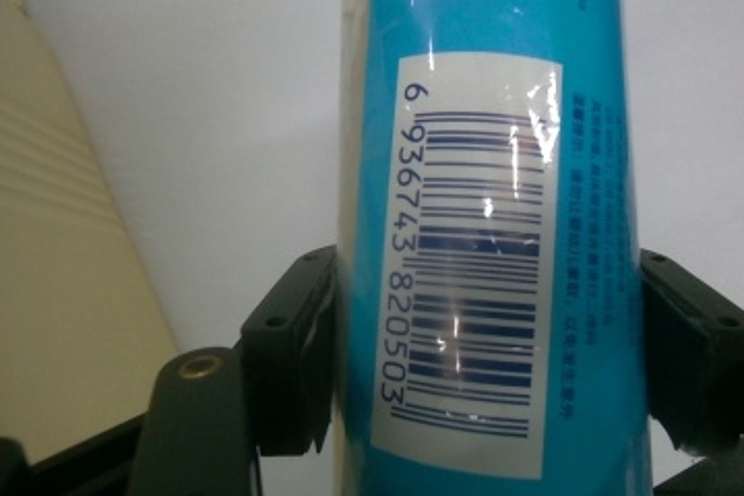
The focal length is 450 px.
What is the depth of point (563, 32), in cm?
7.2
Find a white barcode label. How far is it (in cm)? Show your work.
Position in the image: (461, 348)
Edges: (455, 468), (480, 55)
Size in the image = √((480 − 455)² + (468 − 55)²) = 414 px
Actual size ≈ 6.2 cm
Depth = focal length × actual size / size in the image = 450 × 6.2 / 414 = 6.7 cm
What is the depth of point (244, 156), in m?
0.256
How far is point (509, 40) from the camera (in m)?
0.070
